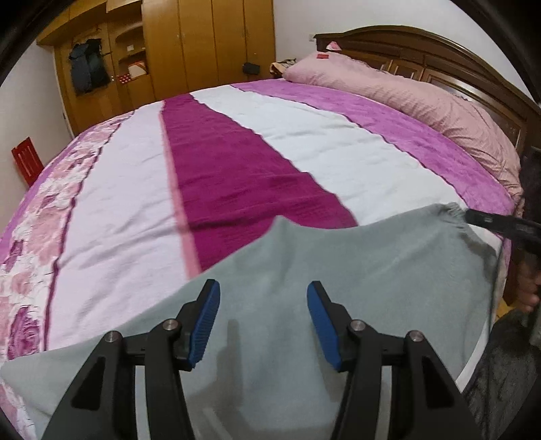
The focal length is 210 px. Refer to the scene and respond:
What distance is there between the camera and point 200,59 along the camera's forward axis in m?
1.778

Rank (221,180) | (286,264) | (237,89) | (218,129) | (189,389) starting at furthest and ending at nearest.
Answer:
1. (237,89)
2. (218,129)
3. (221,180)
4. (286,264)
5. (189,389)

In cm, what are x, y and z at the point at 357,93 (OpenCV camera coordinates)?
(47.7, -67.8, 77.6)

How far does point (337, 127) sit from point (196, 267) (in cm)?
45.6

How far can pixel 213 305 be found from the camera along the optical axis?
10.5cm

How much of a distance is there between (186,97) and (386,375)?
1276 mm

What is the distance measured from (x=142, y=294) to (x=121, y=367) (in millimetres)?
131

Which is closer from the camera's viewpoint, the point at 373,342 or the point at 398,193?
the point at 373,342

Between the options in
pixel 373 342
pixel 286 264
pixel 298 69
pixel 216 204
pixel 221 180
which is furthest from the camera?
pixel 298 69

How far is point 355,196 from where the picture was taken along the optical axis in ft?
0.832

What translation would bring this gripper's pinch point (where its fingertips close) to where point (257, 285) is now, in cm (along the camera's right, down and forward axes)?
(-0.3, 0.9, 3.2)

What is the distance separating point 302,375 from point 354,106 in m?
0.815

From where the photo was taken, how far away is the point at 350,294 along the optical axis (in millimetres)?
155

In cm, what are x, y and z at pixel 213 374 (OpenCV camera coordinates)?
(-3.4, 10.1, 11.9)

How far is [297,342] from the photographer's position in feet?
0.437

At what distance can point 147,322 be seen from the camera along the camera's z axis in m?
0.139

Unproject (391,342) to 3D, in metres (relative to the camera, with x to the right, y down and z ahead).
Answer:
(0.055, 0.047, 0.065)

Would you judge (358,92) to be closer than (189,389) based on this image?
No

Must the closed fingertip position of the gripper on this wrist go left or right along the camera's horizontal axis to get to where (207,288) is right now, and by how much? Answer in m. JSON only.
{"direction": "left", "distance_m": 0.029}

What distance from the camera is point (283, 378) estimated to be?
11.6 centimetres

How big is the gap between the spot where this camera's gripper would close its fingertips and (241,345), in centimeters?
5.0

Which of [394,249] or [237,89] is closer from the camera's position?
[394,249]

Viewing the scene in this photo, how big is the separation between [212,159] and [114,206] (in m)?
0.182

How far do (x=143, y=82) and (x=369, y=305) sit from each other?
2.904 m

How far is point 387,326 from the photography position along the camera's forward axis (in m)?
0.132

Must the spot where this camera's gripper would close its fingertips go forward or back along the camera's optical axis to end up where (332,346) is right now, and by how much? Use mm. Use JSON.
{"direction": "back", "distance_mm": 58}

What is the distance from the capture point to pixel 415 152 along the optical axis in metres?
0.373
